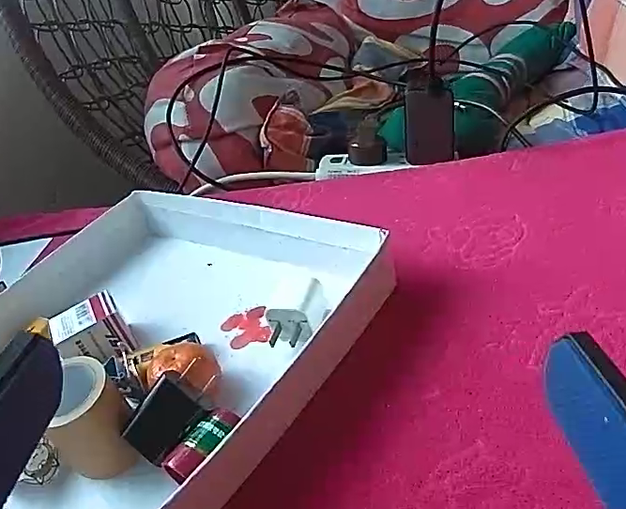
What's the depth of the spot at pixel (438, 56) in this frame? ~73.7 centimetres.
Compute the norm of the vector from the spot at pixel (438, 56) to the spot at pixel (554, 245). ~48.4 centimetres.
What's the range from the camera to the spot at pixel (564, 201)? ~35.7 centimetres.
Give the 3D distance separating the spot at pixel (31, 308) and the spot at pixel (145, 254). ~10.4 centimetres.
